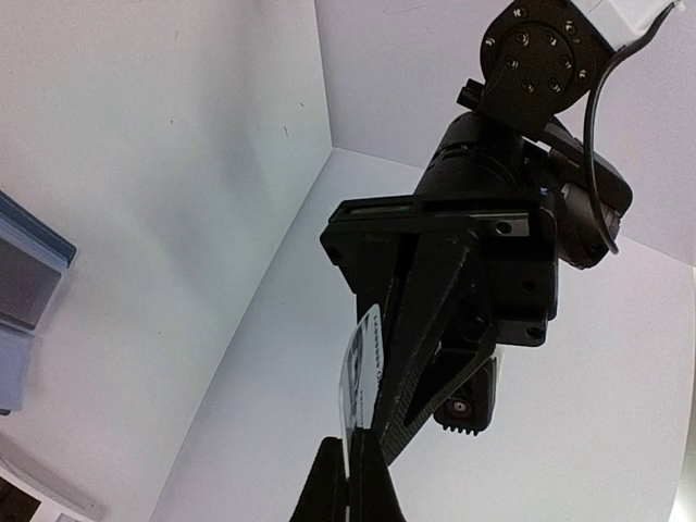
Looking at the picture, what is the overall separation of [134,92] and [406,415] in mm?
324

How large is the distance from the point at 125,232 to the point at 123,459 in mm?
298

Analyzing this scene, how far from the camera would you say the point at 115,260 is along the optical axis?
0.316 metres

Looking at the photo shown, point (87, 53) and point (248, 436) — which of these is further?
point (248, 436)

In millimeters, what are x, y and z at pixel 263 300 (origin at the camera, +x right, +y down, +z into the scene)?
(-137, 70, 657)

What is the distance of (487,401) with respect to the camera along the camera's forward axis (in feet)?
0.618

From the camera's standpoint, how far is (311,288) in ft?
2.173

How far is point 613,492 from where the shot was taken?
0.448 meters

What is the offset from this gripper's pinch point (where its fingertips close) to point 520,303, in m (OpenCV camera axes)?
(0.075, -0.035, 0.049)

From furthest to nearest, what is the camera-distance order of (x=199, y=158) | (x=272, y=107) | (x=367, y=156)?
(x=367, y=156) → (x=272, y=107) → (x=199, y=158)

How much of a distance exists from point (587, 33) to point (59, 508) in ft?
1.804

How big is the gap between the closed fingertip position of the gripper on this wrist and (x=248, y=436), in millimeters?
532

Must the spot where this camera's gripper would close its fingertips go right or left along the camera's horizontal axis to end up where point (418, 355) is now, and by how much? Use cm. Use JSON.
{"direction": "right", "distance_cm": 2.5}

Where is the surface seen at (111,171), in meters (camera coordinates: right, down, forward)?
(-0.201, -0.079, 0.280)

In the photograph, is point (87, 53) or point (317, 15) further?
point (317, 15)

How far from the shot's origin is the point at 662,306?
0.596m

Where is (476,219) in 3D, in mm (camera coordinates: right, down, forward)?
(50, -15, 129)

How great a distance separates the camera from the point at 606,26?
0.120m

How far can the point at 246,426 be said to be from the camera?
1.826 ft

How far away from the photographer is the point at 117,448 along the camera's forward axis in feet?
1.198

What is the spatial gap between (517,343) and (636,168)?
653 mm

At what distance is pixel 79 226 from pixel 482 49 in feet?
1.044

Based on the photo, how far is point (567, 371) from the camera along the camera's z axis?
56.0 cm

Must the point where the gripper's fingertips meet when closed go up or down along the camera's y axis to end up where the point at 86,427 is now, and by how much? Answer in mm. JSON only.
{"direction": "down", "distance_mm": 126}

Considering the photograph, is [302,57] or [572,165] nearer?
[572,165]

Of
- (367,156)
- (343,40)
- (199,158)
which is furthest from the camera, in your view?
(367,156)

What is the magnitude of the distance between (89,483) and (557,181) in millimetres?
535
